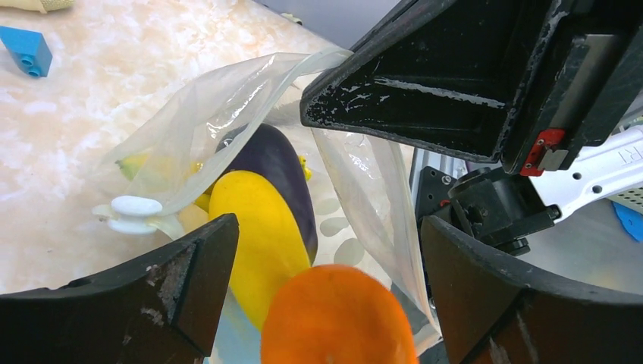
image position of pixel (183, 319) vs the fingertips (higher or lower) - Lower
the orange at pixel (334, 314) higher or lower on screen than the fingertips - Lower
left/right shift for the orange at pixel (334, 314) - Right: 0.3 cm
